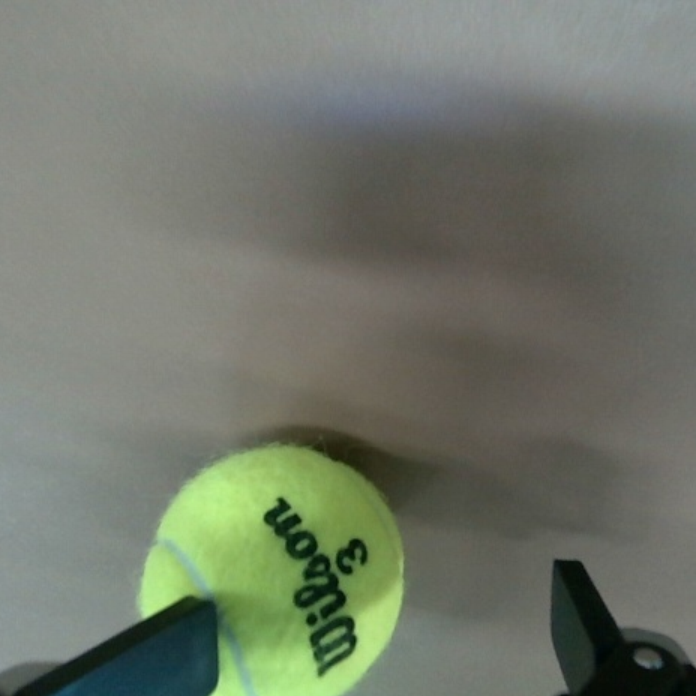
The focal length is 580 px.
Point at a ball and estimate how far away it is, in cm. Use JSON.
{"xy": [279, 536], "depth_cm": 13.7}
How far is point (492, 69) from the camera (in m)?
0.123
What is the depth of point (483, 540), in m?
0.187
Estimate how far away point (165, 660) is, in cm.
12.1
